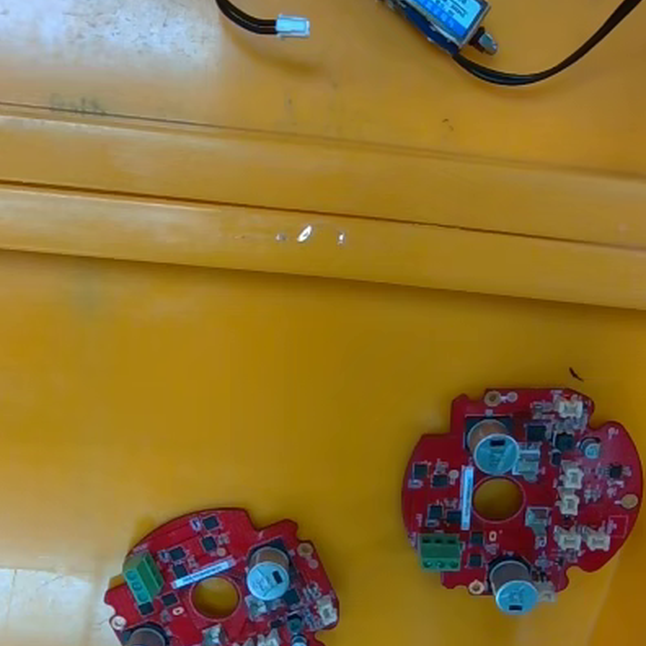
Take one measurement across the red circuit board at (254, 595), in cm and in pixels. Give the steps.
Actual size ≈ 7.3 cm
Edge pixels: (165, 640), (320, 563)
Apparent size = √((320 - 165)² + (640 - 563)²) = 173 px
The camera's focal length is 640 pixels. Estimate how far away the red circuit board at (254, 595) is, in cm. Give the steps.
Distance = focal length × actual size / apparent size = 640 × 7.3 / 173 = 27.0 cm
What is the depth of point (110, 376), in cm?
23.4
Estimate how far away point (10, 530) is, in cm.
25.6
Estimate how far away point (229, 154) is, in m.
0.149
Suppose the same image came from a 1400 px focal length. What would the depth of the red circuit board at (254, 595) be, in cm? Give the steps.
Distance = focal length × actual size / apparent size = 1400 × 7.3 / 173 = 59.1 cm
